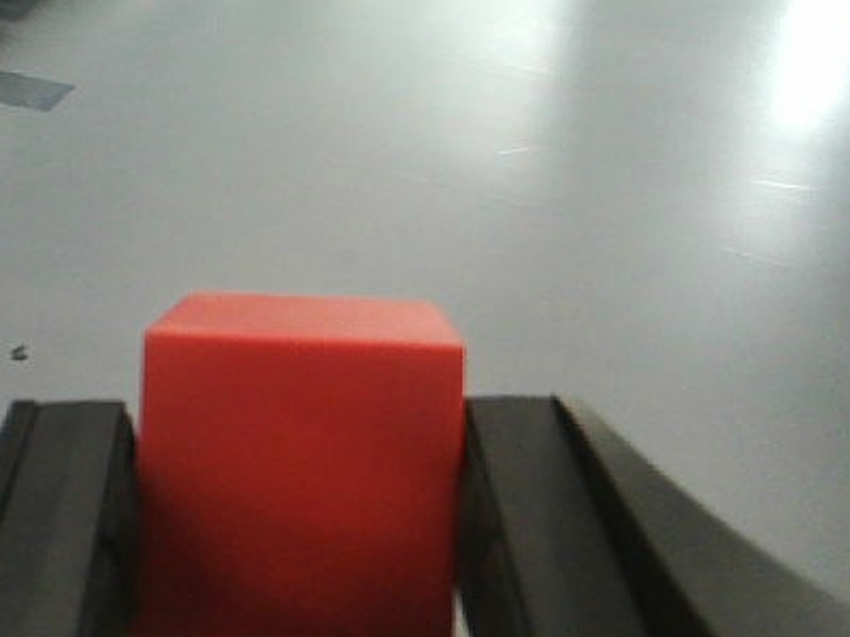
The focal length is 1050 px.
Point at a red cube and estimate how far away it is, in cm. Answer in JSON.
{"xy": [301, 422], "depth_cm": 10.8}
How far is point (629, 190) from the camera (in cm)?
211.1
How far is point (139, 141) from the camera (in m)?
2.182
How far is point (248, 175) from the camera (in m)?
2.094
